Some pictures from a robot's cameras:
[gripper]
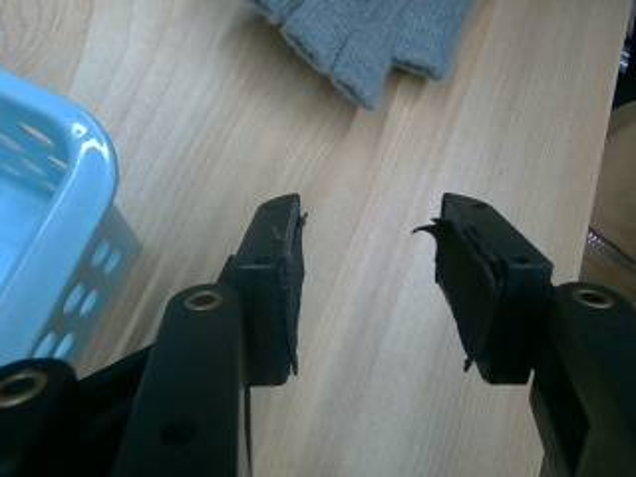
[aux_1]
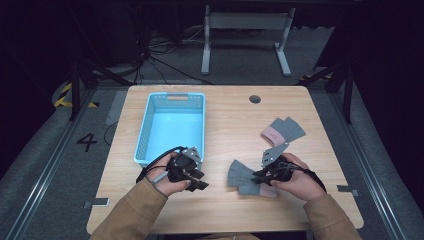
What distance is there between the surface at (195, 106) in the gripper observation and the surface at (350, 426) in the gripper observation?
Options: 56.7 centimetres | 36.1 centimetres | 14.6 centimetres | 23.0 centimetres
14.6 centimetres
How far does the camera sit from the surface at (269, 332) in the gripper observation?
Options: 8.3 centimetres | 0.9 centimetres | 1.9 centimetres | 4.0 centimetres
8.3 centimetres
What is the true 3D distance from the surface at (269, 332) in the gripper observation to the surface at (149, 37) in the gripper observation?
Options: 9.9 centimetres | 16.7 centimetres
16.7 centimetres
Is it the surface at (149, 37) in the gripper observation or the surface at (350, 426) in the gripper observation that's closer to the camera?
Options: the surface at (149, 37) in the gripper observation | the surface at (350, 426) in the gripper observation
the surface at (350, 426) in the gripper observation
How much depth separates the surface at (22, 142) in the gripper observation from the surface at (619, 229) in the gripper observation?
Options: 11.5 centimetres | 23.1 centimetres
11.5 centimetres
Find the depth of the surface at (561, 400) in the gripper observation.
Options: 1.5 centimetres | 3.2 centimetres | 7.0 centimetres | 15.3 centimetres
7.0 centimetres
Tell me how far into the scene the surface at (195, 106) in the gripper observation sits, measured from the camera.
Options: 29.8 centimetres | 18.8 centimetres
18.8 centimetres
